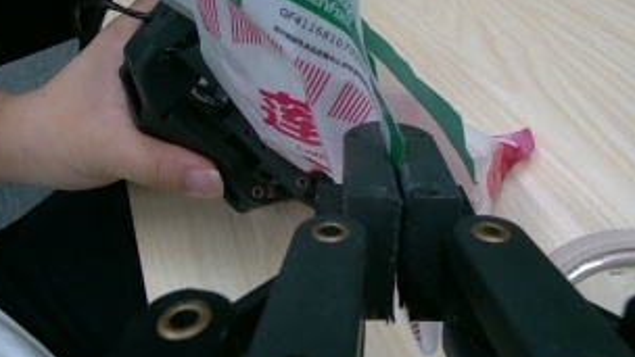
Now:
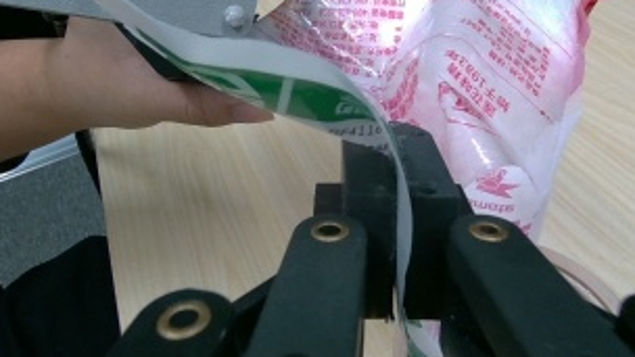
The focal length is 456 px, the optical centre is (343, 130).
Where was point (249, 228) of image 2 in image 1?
hidden
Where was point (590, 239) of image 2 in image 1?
out of view
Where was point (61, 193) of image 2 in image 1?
hidden
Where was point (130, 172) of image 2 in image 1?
hidden
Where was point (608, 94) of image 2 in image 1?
out of view
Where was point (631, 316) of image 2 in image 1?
on the gripper
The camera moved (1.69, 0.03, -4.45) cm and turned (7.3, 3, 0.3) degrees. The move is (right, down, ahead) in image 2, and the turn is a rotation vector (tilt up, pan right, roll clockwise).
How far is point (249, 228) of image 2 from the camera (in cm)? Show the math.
In image 1: hidden, so can't triangulate
Depth ≈ 29.7 cm
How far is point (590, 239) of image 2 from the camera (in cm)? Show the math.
In image 1: out of view, so can't triangulate
Depth ≈ 26.4 cm
